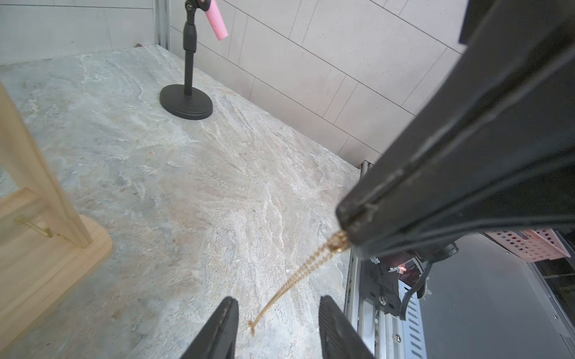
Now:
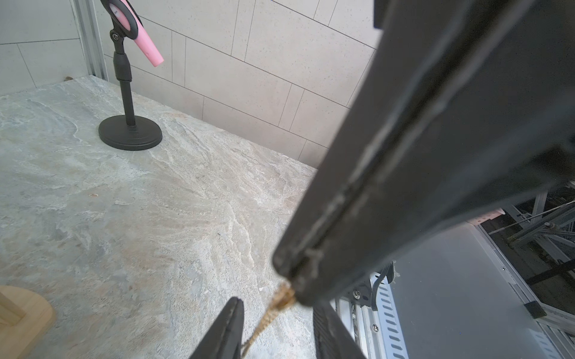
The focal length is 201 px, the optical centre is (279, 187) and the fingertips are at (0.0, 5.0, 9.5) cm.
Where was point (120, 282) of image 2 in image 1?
[166, 233]
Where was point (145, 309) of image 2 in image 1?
[184, 262]
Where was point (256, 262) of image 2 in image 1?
[285, 244]
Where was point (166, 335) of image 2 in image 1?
[199, 289]
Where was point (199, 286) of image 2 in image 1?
[231, 254]
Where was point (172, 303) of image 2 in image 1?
[207, 263]
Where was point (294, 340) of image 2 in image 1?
[314, 327]
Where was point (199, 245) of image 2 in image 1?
[235, 217]
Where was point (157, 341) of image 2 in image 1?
[191, 293]
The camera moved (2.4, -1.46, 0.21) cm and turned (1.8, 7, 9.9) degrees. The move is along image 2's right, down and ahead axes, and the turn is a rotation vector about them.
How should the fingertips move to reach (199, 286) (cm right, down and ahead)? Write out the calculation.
Match in image 1: (231, 254)
Lens distortion: small
With the camera's turn undone = (231, 254) rotated by (-1.8, -7, -9.9) degrees = (217, 273)
Shift in x = 217 − 199 = 18 px
Pixels from centre = 217 − 279 = -62 px
Depth = (focal length × move right − pixels from centre × move ahead) / shift = (201 × 2.4 − (-62) × 0.21) / 18 = (482.4 − (-13.02)) / 18 = 495.42 / 18 = 27.5 cm
Right of the camera ≈ -10.9 cm
Down from the camera ≈ 12.6 cm
From the fingertips = (right, down, depth) − fingertips = (-10.9, 12.6, 27.5) − (0.0, 5.0, 9.5) = (-10.9, 7.6, 18.0) cm
Would closing now pinch that exact spot? no
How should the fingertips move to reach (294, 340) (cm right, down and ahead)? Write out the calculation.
Match in image 1: (314, 327)
Lens distortion: small, but non-square pixels can throw off triangulation
Depth by eye ≈ 27.3 cm
Right of the camera ≈ 2.1 cm
Down from the camera ≈ 19.4 cm
From the fingertips = (right, down, depth) − fingertips = (2.1, 19.4, 27.3) − (0.0, 5.0, 9.5) = (2.1, 14.4, 17.8) cm
Would closing now pinch that exact spot? no
